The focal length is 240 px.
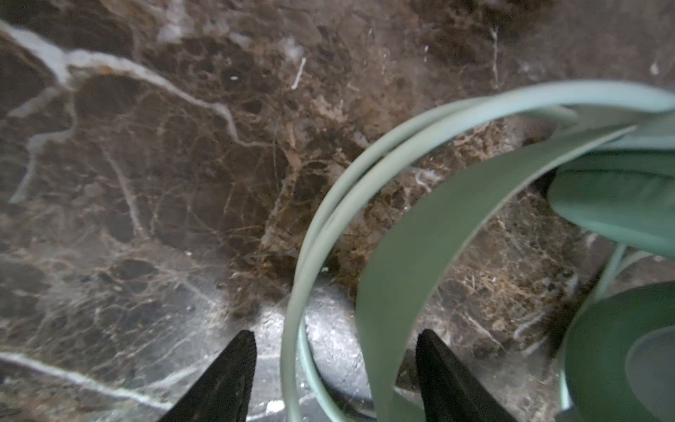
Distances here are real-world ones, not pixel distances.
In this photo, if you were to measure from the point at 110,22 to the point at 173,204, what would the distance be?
0.203 ft

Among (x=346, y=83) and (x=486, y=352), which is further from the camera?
(x=486, y=352)

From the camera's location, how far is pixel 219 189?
9.7 centimetres

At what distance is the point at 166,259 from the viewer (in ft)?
0.320

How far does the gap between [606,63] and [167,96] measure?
212 millimetres

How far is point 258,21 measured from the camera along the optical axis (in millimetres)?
91

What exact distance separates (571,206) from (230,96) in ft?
0.503

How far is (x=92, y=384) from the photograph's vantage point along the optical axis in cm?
10.0

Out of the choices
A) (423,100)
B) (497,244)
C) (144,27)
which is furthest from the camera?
(497,244)

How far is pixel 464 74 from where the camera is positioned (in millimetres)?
110

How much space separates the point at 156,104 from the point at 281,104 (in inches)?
1.82

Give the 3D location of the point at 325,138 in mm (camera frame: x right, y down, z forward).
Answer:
(-4, -29, 102)

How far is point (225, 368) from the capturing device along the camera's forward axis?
0.070m

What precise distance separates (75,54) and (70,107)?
0.056 feet

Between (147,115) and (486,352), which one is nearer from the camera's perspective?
(147,115)

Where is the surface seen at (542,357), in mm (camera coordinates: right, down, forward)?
(132, 87, 149)

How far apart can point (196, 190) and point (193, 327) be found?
0.057 meters

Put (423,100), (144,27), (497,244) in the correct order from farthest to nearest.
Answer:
(497,244), (423,100), (144,27)

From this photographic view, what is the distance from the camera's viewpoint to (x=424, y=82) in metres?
0.107

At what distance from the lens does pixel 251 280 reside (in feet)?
0.347

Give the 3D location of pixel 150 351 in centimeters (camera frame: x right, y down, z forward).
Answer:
(-8.0, 5.7, 10.2)

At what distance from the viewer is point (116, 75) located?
3.35 inches

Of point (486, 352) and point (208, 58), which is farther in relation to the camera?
point (486, 352)
